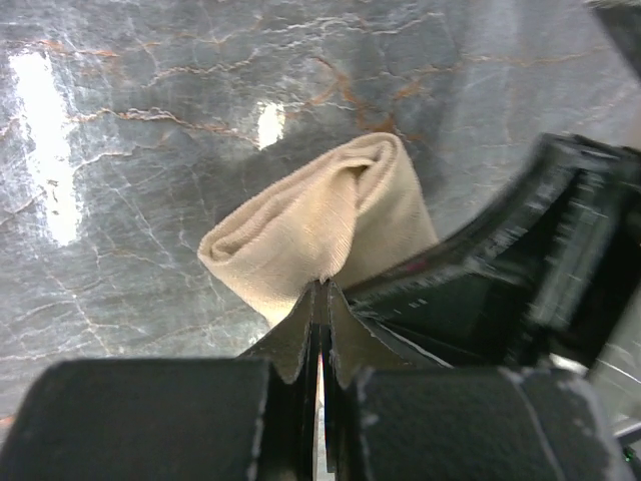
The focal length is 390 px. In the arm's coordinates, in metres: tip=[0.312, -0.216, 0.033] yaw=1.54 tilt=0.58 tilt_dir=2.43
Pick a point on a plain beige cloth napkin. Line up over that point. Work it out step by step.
Plain beige cloth napkin: pixel (346, 217)
Spot straight below the gripper: (300, 263)
Gap right in the image ≈ 0.010 m
Gap up in the image ≈ 0.027 m
Image right, in the arm's axes = (cos(yaw), sin(yaw)) = (cos(1.54), sin(1.54)) = (0.031, 1.000)
Image up, in the arm's axes = (-sin(yaw), cos(yaw)) = (-1.000, 0.031)
Move = gap right × image right + gap up × image up = 0.010 × (0.031, 1.000) + 0.027 × (-1.000, 0.031) = (-0.027, 0.011) m
Goal = tip + move = (0.312, -0.216) + (-0.027, 0.011) = (0.285, -0.205) m
Length of the move = √((-0.027)² + 0.011²) = 0.029 m
Lined up already (within 0.02 m)? 0.029 ≥ 0.02, so no
